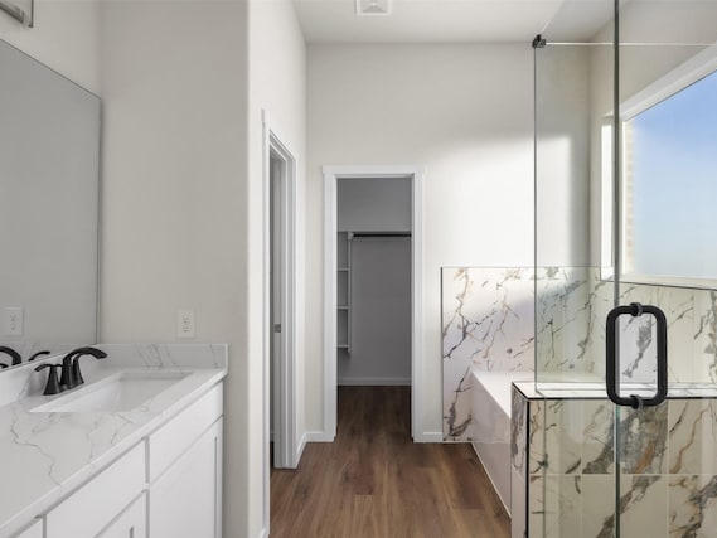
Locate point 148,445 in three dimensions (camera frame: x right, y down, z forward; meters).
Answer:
(-0.60, 0.51, 1.36)

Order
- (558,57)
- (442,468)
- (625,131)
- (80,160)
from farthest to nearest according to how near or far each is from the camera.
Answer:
(442,468) > (80,160) > (558,57) > (625,131)

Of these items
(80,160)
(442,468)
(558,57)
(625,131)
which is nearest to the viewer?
(625,131)

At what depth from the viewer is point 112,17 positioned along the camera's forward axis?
1966mm

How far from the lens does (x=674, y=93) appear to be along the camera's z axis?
3.56 ft

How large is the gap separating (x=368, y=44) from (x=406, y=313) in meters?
2.74

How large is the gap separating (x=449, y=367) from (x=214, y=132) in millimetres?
2370

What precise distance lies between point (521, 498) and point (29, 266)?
6.53 ft

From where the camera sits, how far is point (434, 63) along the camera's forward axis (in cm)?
350

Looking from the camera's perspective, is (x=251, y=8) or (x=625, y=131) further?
(x=251, y=8)

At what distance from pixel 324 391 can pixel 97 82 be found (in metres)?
2.41

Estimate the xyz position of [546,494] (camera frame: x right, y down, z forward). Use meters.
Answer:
(0.65, 0.78, 1.59)

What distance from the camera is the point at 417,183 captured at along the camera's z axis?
3.46 metres

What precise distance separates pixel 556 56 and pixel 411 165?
2017 millimetres

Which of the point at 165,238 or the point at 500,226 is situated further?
the point at 500,226

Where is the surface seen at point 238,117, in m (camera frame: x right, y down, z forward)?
(-0.49, -0.62, 1.92)

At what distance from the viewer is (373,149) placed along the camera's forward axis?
3496 millimetres

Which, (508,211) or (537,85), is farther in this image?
(508,211)

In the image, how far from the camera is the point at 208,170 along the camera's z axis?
6.31 feet

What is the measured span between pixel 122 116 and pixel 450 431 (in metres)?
2.90

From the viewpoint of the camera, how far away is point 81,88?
184 cm

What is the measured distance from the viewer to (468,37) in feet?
11.1

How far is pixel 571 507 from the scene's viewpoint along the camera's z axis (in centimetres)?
144
